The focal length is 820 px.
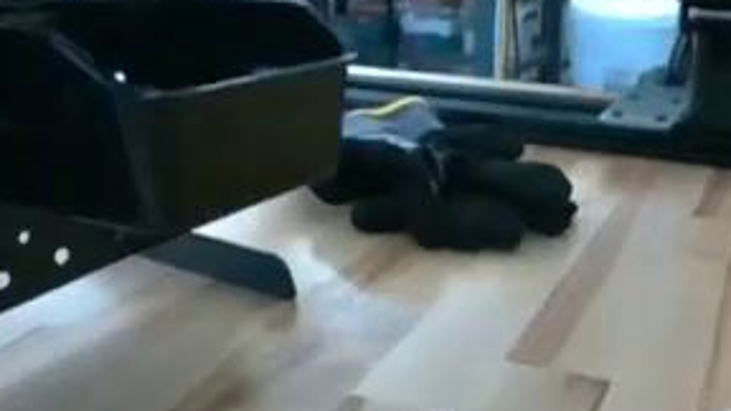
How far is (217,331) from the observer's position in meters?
0.352

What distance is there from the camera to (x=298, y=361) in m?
0.323

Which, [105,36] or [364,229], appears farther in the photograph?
[364,229]

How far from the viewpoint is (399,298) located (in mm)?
370

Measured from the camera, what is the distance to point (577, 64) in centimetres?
279.7

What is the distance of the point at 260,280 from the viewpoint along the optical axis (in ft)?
1.253

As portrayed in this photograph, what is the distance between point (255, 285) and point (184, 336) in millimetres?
46

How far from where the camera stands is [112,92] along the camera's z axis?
23.4 centimetres

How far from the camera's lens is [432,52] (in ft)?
10.848

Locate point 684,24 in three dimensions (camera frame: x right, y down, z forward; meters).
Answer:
(0.200, -0.115, 0.507)

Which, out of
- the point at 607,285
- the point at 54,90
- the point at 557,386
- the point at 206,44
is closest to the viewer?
the point at 54,90

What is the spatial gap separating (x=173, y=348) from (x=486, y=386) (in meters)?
0.127

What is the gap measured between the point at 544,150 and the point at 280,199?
0.616ft

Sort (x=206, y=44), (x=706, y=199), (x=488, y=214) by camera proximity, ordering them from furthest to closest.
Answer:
(x=706, y=199)
(x=488, y=214)
(x=206, y=44)

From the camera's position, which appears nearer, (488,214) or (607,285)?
(607,285)

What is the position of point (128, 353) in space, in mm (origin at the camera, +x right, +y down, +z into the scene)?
(-92, 59, 339)

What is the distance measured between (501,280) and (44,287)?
0.190 meters

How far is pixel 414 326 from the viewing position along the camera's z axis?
1.128ft

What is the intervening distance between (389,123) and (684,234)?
214 millimetres

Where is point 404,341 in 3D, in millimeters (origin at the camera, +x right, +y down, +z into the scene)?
(16, 55, 333)

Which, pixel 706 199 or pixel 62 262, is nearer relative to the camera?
pixel 62 262

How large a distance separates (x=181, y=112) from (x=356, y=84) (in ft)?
1.522

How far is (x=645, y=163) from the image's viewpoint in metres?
0.529
